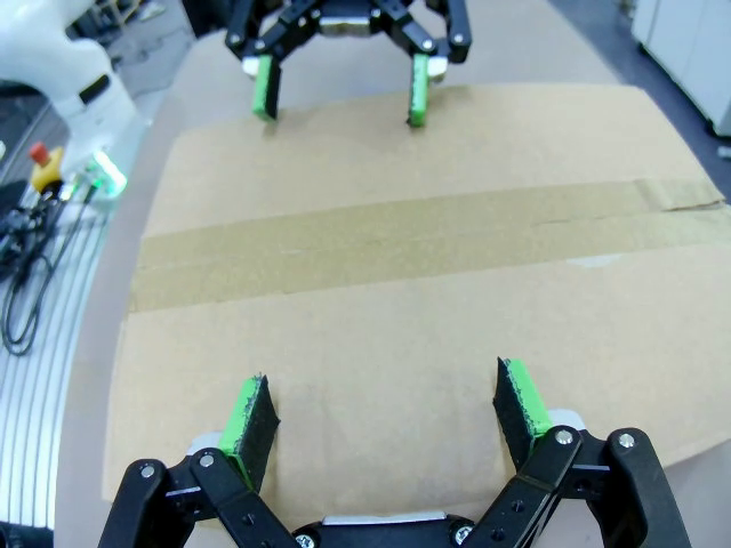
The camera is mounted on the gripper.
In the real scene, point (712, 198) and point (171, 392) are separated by 30.6 centimeters, point to point.
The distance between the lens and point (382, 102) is 24.9 centimeters.
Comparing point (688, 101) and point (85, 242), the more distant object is point (688, 101).
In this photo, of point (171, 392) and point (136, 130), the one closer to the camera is point (171, 392).
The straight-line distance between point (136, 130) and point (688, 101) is 247.4 centimeters.
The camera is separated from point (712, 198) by 18.3 centimeters.
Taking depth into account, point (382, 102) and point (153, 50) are 318.2 centimeters apart.
